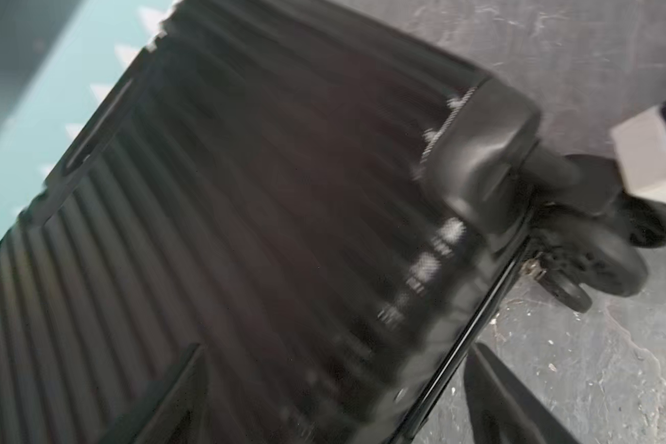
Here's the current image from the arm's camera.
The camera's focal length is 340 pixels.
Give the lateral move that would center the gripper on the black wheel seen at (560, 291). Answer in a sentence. Relative to the jaws, the side-to-side position of the black wheel seen at (560, 291) is 0.202 meters to the right.
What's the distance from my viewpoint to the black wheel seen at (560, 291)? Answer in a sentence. Measured from the camera, the black wheel seen at (560, 291) is 0.300 meters away.
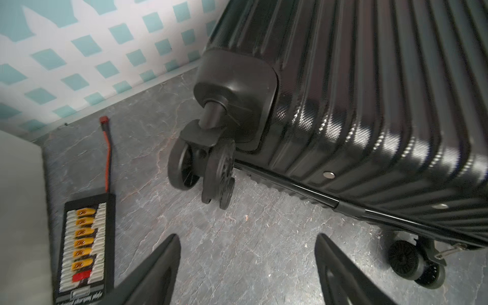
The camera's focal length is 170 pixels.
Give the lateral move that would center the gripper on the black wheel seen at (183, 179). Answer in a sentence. Relative to the jaws, the side-to-side position of the black wheel seen at (183, 179) is 0.050 meters to the left.
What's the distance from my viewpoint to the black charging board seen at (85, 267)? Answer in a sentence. Measured from the camera, the black charging board is 0.251 meters away.
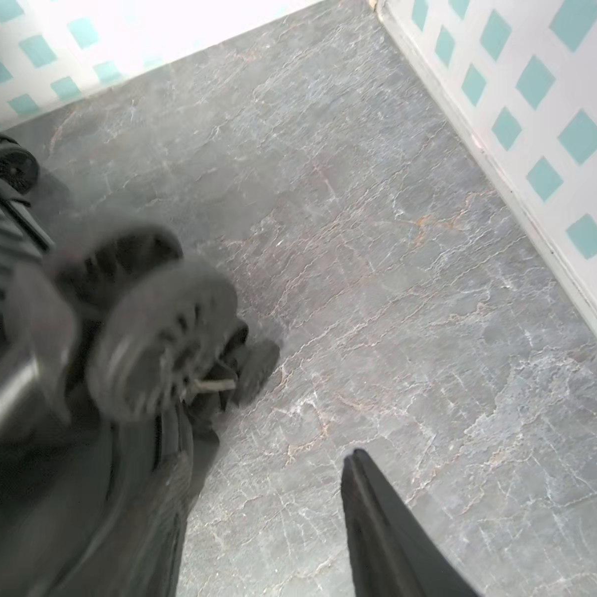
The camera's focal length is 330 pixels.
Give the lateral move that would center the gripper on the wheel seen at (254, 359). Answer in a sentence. Relative to the jaws, the side-to-side position of the wheel seen at (254, 359) is 0.011 meters to the left.
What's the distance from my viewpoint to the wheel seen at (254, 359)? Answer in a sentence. Measured from the camera, the wheel seen at (254, 359) is 0.274 meters away.
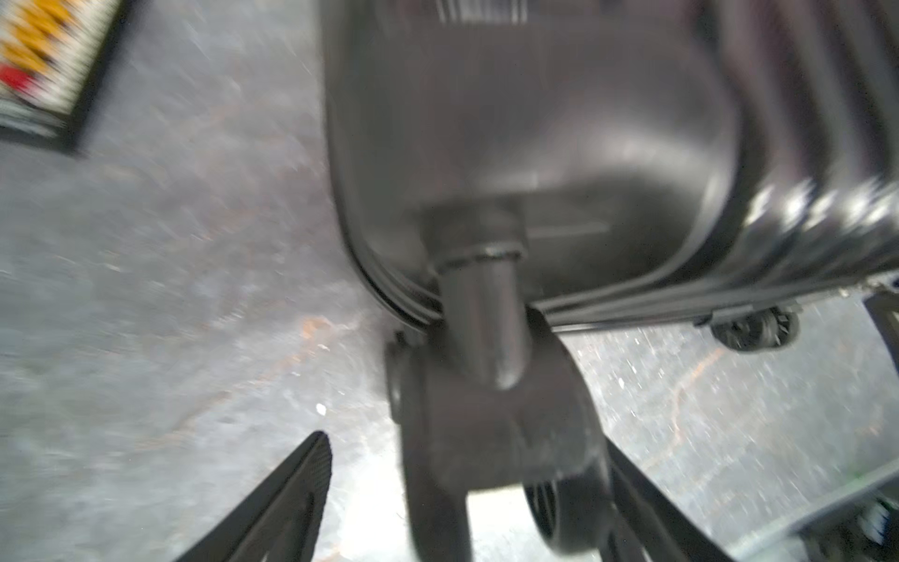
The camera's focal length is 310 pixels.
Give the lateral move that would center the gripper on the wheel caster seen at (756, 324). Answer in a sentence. Relative to the jaws, the side-to-side position of the wheel caster seen at (756, 324) is 0.287 meters to the right.
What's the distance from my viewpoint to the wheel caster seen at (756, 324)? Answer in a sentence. Measured from the camera, the wheel caster seen at (756, 324) is 0.295 meters away.
